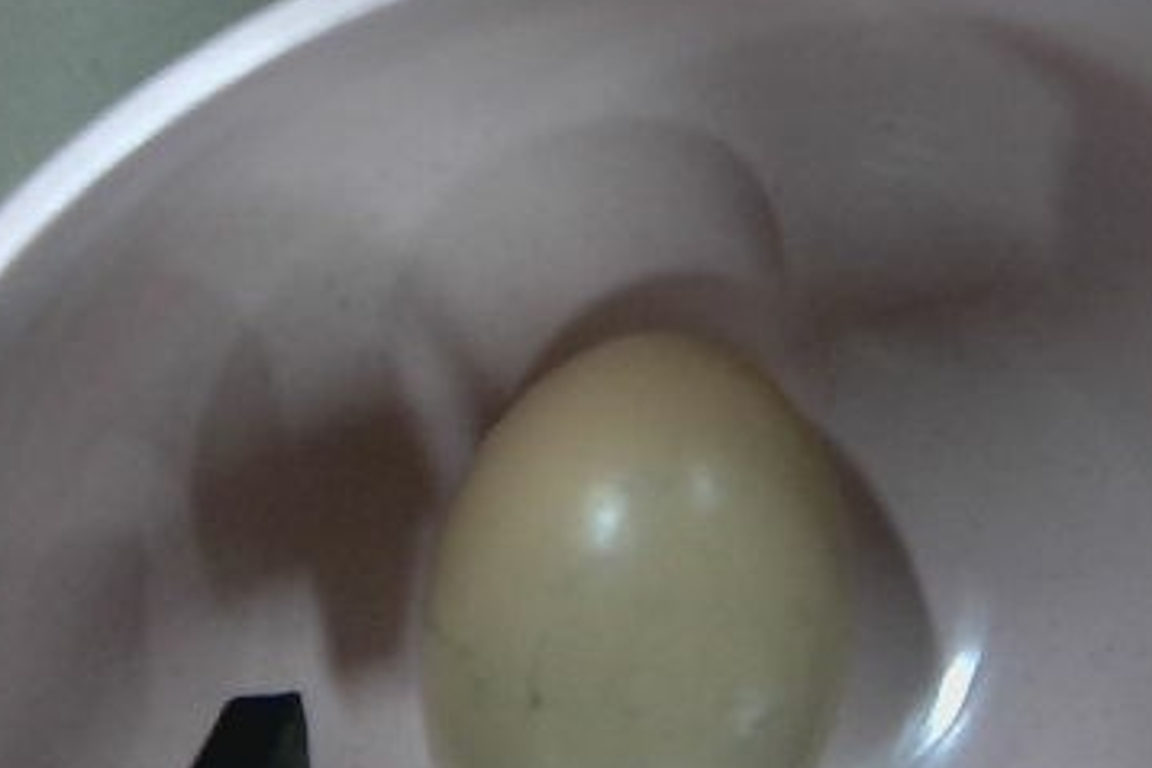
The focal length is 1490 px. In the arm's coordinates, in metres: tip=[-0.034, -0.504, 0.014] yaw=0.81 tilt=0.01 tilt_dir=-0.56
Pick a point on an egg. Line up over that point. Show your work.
Egg: pixel (640, 582)
Where the gripper would land: (753, 727)
Offset right in the image ≈ -0.012 m
Offset up in the image ≈ 0.023 m
Image right, in the arm's axes = (cos(yaw), sin(yaw)) = (cos(0.81), sin(0.81)) = (0.689, 0.724)
Image up, in the arm's axes = (-sin(yaw), cos(yaw)) = (-0.724, 0.689)
Move = offset right × image right + offset up × image up = -0.012 × (0.689, 0.724) + 0.023 × (-0.724, 0.689) = (-0.025, 0.007) m
New position = tip + move = (-0.034, -0.504) + (-0.025, 0.007) = (-0.059, -0.497) m
Distance to move = √((-0.025)² + 0.007²) = 0.026 m
Lined up already (within 0.02 m)? 0.026 ≥ 0.02, so no
